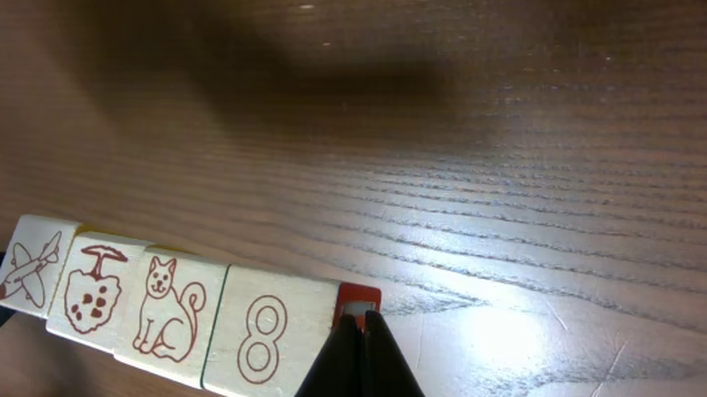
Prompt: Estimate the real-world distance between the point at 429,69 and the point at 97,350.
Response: approximately 12.3 inches

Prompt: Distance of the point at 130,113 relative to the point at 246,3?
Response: approximately 3.8 inches

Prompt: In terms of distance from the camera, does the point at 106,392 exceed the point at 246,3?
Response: yep

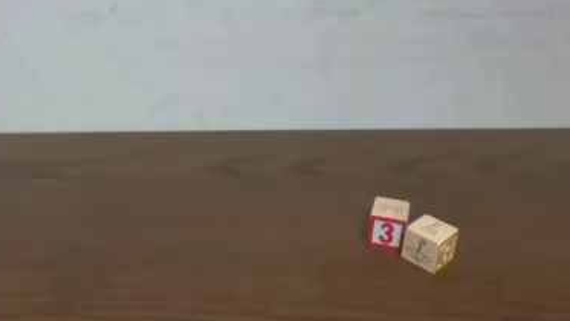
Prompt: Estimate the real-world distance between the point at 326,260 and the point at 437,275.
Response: approximately 3.4 inches

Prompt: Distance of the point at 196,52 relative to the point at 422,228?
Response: approximately 13.1 inches

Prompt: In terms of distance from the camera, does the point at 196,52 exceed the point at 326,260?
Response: yep

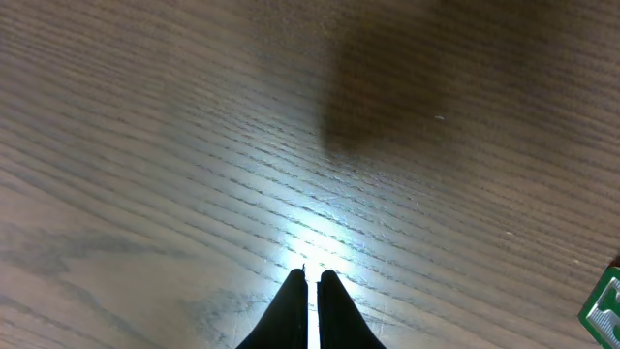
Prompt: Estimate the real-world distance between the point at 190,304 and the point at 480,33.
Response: approximately 7.0 inches

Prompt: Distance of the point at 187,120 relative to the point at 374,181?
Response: approximately 3.3 inches

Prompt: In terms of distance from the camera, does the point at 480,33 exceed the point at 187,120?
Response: nope

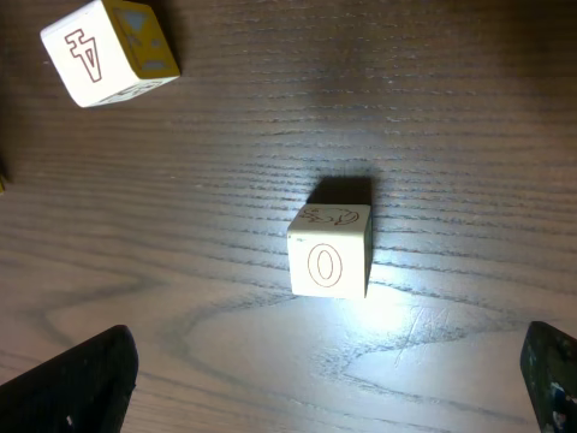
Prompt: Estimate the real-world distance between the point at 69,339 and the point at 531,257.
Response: approximately 10.6 inches

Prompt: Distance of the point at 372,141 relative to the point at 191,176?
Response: approximately 3.4 inches

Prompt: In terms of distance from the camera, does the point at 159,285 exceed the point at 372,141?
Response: yep

